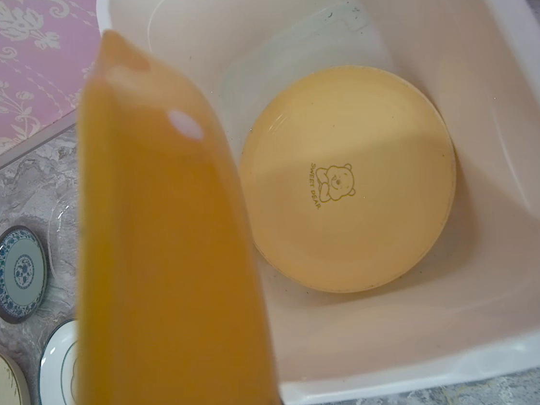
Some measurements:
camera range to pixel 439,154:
286 mm.
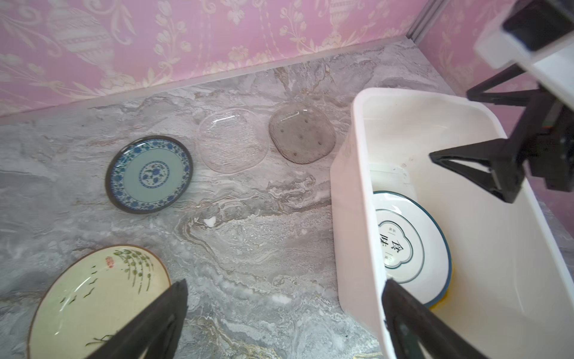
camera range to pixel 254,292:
340 mm.
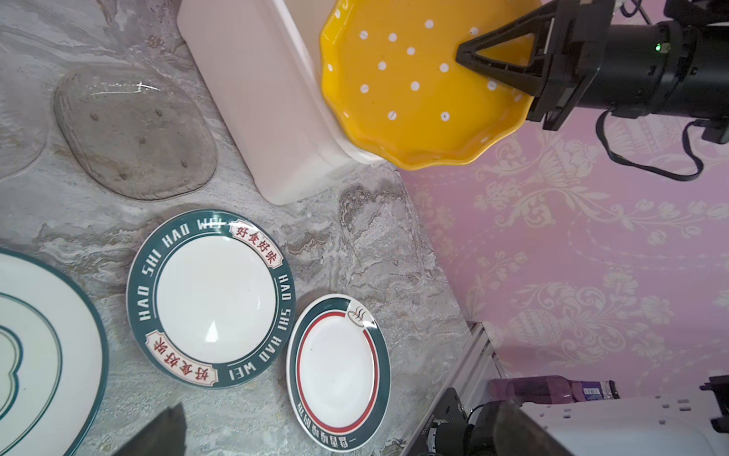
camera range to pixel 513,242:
696 mm.
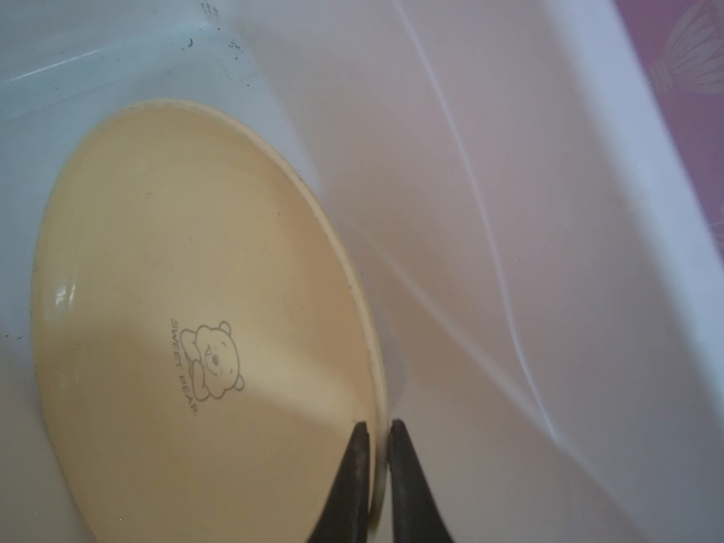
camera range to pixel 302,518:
127 mm.
